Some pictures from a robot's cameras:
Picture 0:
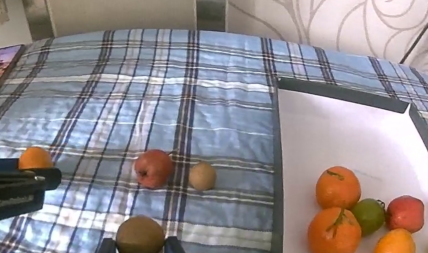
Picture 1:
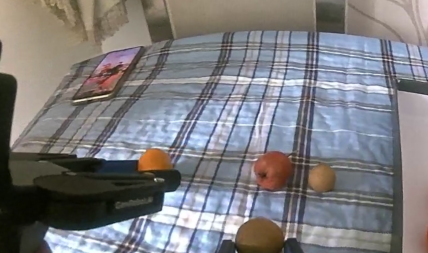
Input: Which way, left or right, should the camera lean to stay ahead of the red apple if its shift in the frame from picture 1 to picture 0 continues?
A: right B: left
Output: B
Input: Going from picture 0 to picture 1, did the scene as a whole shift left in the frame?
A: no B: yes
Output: A
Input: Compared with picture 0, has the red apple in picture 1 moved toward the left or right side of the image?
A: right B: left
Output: A
